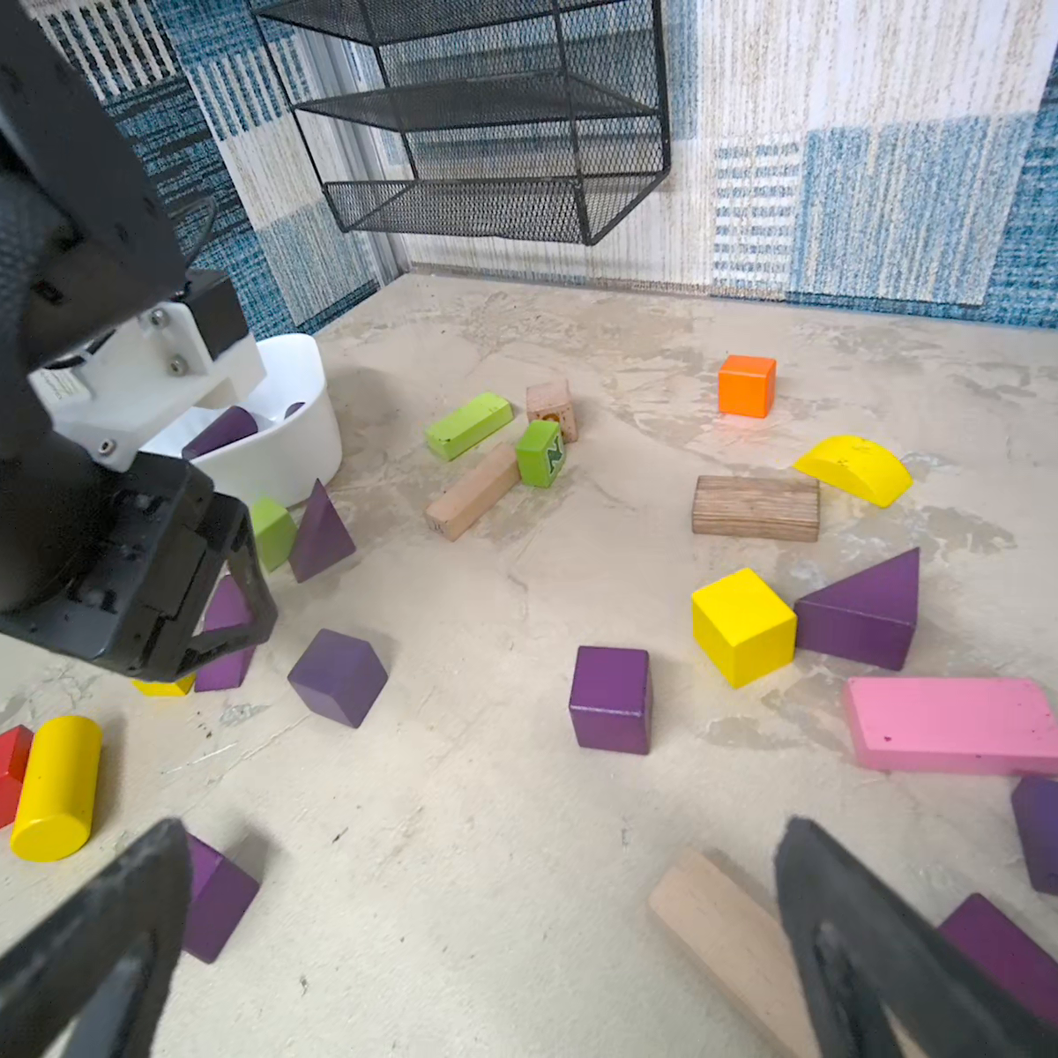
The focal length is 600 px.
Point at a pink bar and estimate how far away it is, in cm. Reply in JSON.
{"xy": [927, 725], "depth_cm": 21.4}
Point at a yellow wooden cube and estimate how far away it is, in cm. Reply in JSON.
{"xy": [745, 622], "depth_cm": 24.4}
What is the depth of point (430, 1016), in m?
0.203
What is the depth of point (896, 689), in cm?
22.5
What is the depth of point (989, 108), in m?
0.364
